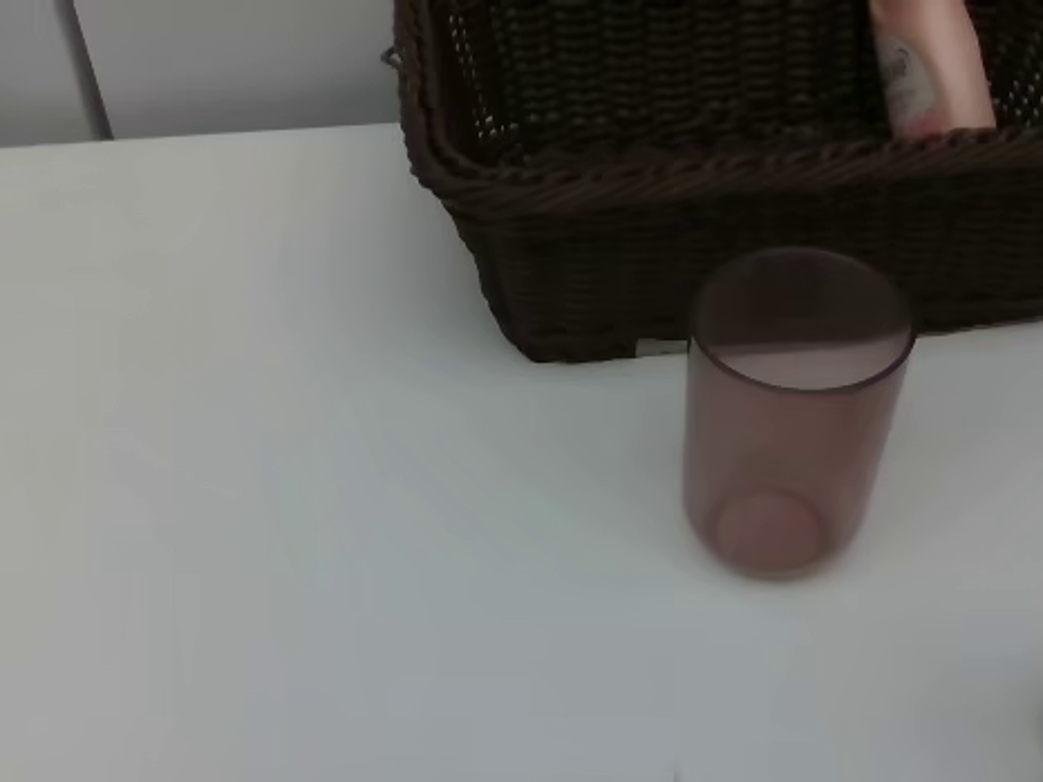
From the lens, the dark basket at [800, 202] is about 0.49 m away.
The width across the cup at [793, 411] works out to 0.06 m.
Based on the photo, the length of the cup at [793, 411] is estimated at 0.12 m.
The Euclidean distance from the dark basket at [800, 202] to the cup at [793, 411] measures 0.12 m.
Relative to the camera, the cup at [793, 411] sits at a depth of 0.40 m.
